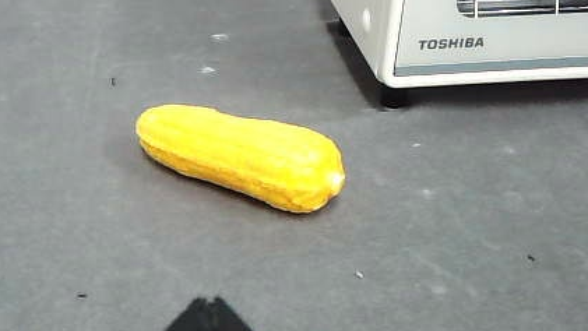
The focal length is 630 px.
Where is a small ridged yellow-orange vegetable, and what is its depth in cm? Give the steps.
Pixel: (285, 165)
Opposite edges: (228, 187), (251, 119)
Size in the image = √((251 - 228)² + (187 - 119)²) = 72 px
Physical size ≈ 4.0 cm
Depth = focal length × physical size / size in the image = 630 × 4.0 / 72 = 35.0 cm
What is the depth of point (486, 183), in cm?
36.3
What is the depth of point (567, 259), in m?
0.307
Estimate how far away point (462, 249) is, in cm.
31.7
